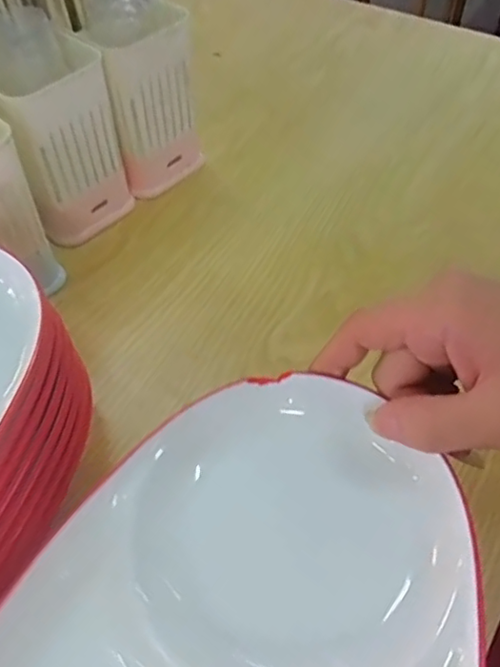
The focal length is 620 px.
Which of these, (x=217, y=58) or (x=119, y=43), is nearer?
(x=119, y=43)

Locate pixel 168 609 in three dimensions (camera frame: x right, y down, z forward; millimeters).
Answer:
(-35, 120, 263)

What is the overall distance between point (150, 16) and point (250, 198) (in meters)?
0.153

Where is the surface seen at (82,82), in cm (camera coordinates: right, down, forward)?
(-11.3, -16.9, 41.7)

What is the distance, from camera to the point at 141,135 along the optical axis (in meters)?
0.474

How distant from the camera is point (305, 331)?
1.386 feet

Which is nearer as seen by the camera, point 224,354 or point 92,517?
point 92,517

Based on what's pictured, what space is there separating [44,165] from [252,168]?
18.2cm

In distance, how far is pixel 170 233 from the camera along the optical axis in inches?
19.23

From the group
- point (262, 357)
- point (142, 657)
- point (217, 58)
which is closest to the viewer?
point (142, 657)

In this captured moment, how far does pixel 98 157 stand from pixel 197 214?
91 mm

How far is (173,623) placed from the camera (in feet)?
0.860

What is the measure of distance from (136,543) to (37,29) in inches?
13.31

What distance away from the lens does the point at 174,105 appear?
47.8cm

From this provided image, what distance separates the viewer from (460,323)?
0.258 metres

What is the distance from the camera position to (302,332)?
0.423m

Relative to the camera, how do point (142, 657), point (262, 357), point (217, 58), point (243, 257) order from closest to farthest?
1. point (142, 657)
2. point (262, 357)
3. point (243, 257)
4. point (217, 58)

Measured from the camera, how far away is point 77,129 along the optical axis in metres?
0.425

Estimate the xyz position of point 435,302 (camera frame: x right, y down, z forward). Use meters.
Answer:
(0.078, -0.013, 0.261)

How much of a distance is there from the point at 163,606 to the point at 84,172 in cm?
31.0

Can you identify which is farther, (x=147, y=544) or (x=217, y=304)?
(x=217, y=304)

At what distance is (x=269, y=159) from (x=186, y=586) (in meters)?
0.386

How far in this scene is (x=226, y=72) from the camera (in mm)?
645
